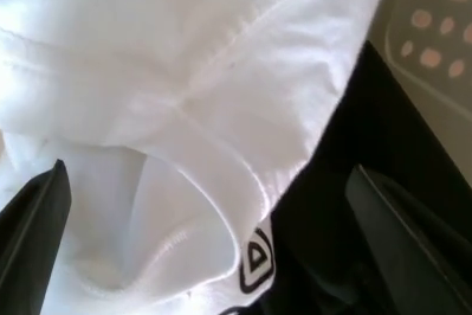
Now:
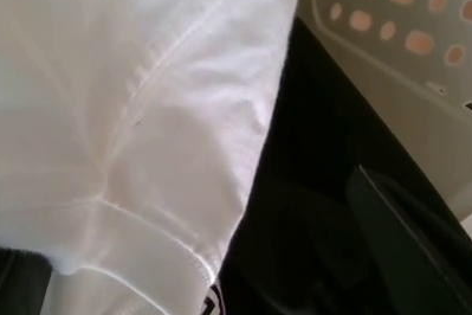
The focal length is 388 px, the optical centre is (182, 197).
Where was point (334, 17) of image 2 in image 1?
[404, 53]
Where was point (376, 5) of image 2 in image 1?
[448, 44]
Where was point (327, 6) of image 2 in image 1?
[398, 43]
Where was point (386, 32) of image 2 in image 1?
[454, 70]
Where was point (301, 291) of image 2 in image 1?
[343, 270]
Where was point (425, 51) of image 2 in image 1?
out of view
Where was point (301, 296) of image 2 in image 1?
[342, 274]
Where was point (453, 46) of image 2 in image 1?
out of view
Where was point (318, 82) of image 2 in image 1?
[382, 99]
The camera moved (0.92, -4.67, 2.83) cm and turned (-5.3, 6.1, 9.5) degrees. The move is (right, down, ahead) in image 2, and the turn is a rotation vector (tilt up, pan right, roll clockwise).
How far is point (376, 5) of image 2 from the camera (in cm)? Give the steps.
In image 1: (448, 44)
Lens distortion: small
Without the rotation = (448, 44) rotated by (5.3, -6.1, -9.5) degrees = (371, -27)
Shift in y = -27 - 5 = -32 px
Pixels from centre = -27 - 197 = -224 px
Depth = (focal length · move down - pixels from centre · move ahead) / shift = (388 · (-4.67) - (-224) · 2.83) / (-32) = (-1811.96 - (-633.92)) / (-32) = -1178.04 / (-32) = 36.8 cm
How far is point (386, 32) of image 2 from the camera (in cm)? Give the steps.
In image 1: (454, 70)
Lens distortion: small
Without the rotation = (454, 70) rotated by (5.3, -6.1, -9.5) degrees = (379, -1)
Shift in y = -1 - 32 = -33 px
Pixels from centre = -1 - 197 = -198 px
Depth = (focal length · move down - pixels from centre · move ahead) / shift = (388 · (-4.67) - (-198) · 2.83) / (-33) = (-1811.96 - (-560.34)) / (-33) = -1251.62 / (-33) = 37.9 cm
